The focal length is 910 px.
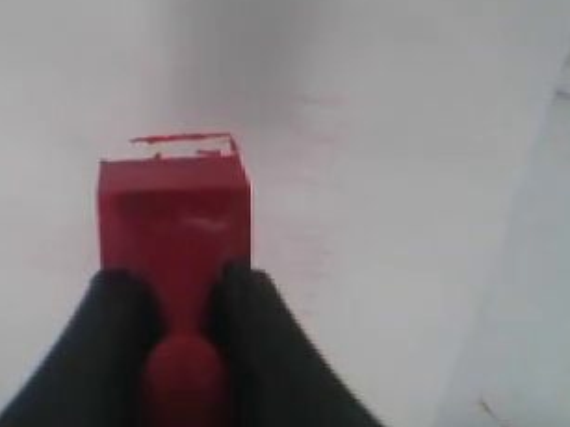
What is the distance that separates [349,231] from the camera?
16.6 centimetres

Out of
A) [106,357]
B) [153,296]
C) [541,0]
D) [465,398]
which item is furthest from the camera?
[465,398]

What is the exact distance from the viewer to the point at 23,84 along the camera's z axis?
0.153 m

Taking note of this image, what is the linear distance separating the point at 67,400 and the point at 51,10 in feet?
0.279

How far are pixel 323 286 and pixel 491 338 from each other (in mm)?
31

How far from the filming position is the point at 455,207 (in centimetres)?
16.6

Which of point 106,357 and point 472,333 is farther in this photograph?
point 472,333

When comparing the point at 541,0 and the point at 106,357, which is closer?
the point at 106,357

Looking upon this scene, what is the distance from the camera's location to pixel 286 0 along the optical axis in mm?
153

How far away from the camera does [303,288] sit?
0.169 metres

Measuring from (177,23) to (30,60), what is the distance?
2.6 centimetres

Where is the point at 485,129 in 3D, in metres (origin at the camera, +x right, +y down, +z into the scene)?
(0.034, -0.015, 0.162)

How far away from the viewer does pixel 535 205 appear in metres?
0.167

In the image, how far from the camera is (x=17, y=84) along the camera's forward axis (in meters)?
0.153

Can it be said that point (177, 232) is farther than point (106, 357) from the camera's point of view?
Yes

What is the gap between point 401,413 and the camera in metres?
0.177

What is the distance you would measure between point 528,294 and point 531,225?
0.013 metres

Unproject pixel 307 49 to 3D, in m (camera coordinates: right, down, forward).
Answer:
(0.004, -0.028, 0.156)

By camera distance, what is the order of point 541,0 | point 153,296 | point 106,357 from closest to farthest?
point 106,357
point 153,296
point 541,0

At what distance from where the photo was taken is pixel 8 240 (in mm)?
161

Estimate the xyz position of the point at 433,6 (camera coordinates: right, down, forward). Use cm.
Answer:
(2.5, -3.5, 15.5)

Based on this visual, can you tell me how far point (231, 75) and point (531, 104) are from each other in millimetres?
51

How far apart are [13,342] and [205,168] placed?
6.0cm
